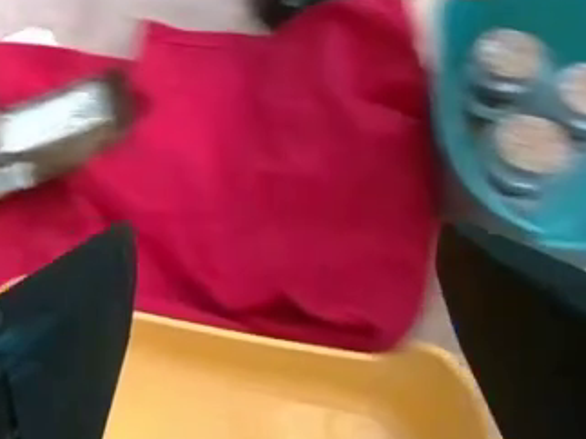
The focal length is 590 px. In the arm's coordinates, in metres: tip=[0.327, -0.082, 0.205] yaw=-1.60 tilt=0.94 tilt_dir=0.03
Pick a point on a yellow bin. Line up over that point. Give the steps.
Yellow bin: at (240, 407)
Where the gripper would land: (283, 426)
Error right in the picture ≈ -0.021 m
Error up in the picture ≈ 0.009 m
Picture right, in the arm's axes = (cos(yaw), sin(yaw)) = (cos(-1.60), sin(-1.60)) = (-0.029, -1.000)
Picture up, in the arm's axes = (-sin(yaw), cos(yaw)) = (1.000, -0.029)
Move = error right × picture right + error up × picture up = -0.021 × (-0.029, -1.000) + 0.009 × (1.000, -0.029) = (0.010, 0.021) m
Target = tip + move = (0.327, -0.082) + (0.010, 0.021) = (0.337, -0.061) m
Distance to move = √(0.010² + 0.021²) = 0.023 m
Lined up before the move (within 0.02 m)? 0.023 ≥ 0.02, so no
